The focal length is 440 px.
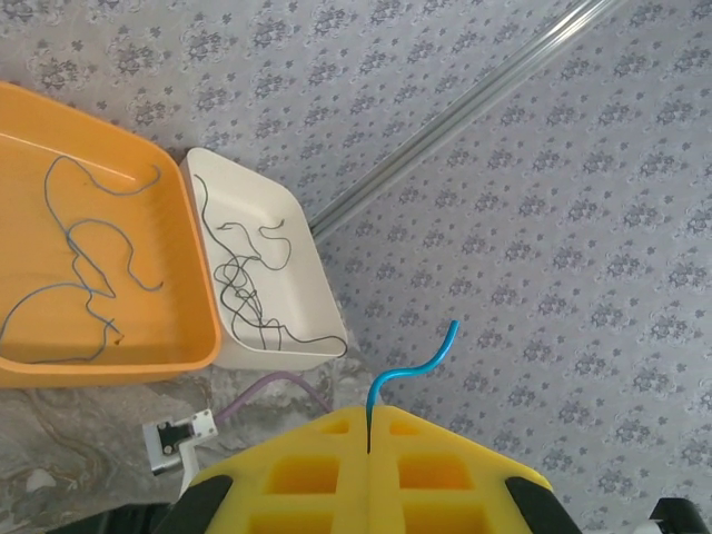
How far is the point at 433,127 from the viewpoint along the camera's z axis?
35.54 inches

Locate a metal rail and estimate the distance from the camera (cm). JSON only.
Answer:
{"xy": [467, 106], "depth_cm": 87.2}

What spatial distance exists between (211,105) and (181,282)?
271mm

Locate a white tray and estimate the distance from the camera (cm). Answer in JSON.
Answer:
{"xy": [239, 179], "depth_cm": 78.3}

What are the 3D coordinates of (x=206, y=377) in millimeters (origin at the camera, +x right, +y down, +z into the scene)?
(-201, 143, 564)

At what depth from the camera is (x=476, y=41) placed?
0.76 metres

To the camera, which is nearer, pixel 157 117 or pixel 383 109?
pixel 157 117

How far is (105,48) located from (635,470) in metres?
0.95

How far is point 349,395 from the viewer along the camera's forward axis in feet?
2.56

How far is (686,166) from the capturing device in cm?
68.3

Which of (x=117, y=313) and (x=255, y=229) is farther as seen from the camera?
(x=255, y=229)

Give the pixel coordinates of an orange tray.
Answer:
[168,361]

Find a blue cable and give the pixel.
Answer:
[414,371]

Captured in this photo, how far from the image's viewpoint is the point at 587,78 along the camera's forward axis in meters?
0.78

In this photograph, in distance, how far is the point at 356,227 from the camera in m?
1.02

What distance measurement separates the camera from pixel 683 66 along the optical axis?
27.57 inches

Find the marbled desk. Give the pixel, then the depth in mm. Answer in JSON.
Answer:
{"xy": [67, 423], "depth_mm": 412}

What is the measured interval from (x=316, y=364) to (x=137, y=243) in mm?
313

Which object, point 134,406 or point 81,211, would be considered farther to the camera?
point 81,211

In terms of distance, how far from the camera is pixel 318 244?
1.07m

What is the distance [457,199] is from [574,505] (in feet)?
1.91

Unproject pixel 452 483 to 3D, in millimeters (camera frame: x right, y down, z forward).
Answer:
(15, 36, 72)
